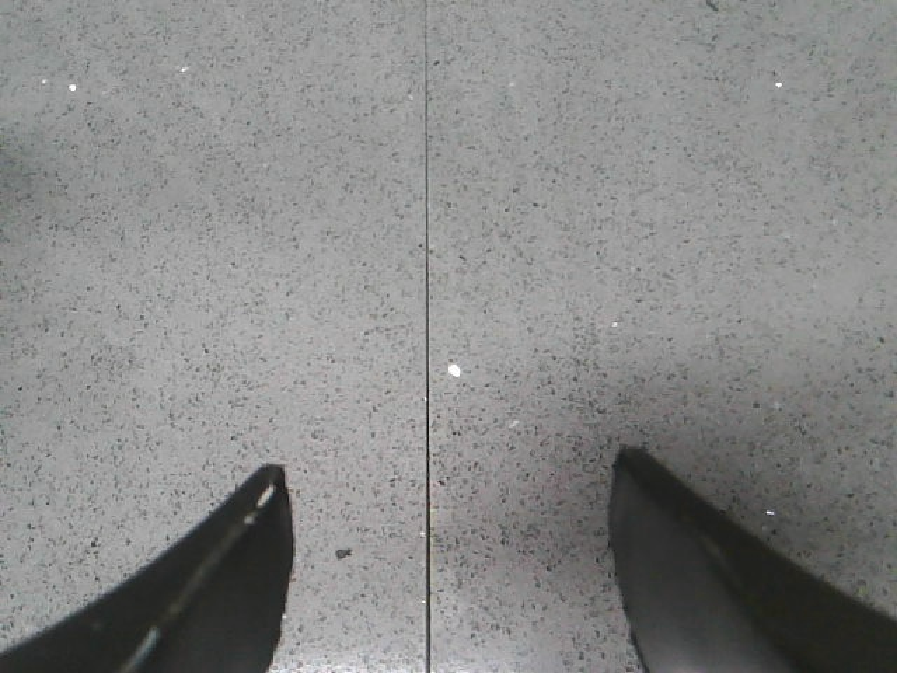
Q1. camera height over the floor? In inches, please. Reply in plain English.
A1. The lens's height over the floor is 13 inches.

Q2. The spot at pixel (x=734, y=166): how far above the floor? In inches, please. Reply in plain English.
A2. Relative to the floor, the height of the spot at pixel (x=734, y=166) is 0 inches.

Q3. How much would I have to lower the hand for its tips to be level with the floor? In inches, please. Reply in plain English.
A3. To bring its tips level with the floor, the hand must descend 8 inches.

